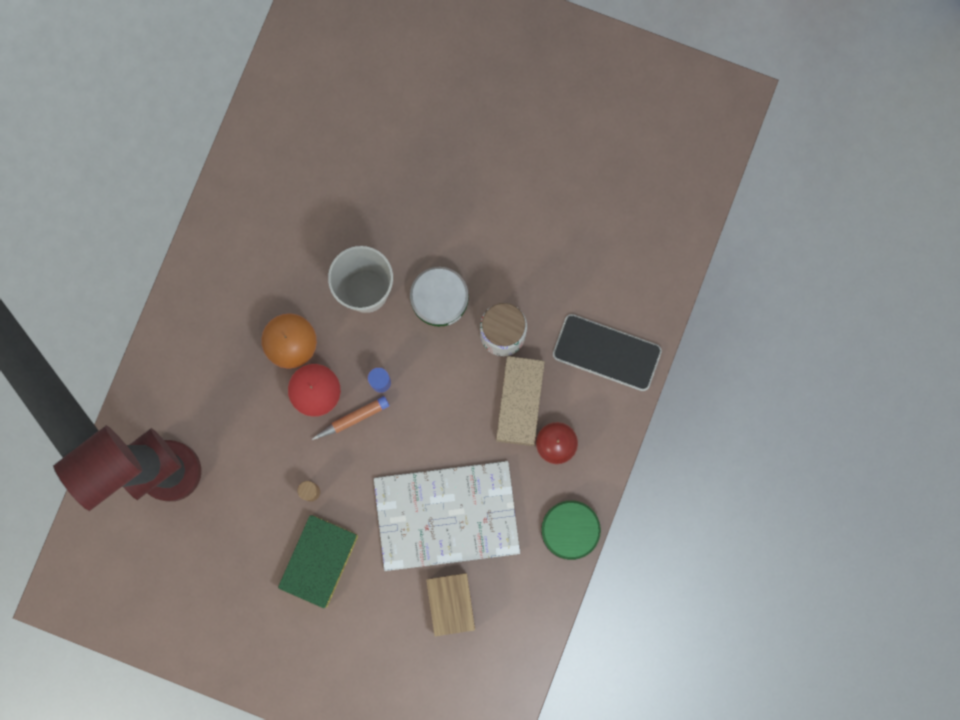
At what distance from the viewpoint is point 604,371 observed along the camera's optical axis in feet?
7.423

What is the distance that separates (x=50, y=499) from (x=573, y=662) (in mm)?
1048

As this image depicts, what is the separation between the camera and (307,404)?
220.1 centimetres

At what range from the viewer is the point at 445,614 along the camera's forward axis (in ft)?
7.151

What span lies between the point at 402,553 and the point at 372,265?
42.0 centimetres

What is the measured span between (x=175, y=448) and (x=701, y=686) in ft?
3.968

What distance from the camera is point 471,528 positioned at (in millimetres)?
2229

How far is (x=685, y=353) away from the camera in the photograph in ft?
9.848

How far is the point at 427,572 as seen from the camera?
2.234 meters

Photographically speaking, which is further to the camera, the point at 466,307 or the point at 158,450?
the point at 466,307

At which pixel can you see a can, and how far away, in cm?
[570,530], 220.7 cm

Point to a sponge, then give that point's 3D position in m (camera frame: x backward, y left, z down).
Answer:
[318,561], at (-2.207, 0.231, 0.288)

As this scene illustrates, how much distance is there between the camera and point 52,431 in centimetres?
175.9

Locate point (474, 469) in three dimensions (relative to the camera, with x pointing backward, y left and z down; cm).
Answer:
(-224.0, 0.8, 15.9)

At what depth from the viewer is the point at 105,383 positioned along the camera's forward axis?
2995 mm

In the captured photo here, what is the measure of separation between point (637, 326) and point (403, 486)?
0.417m

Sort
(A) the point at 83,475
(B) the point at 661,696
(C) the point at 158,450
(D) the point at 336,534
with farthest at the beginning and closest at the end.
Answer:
(B) the point at 661,696 → (D) the point at 336,534 → (C) the point at 158,450 → (A) the point at 83,475

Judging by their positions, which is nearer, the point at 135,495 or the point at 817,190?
the point at 135,495

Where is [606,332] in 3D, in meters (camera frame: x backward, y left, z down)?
(-2.270, -0.186, -0.040)
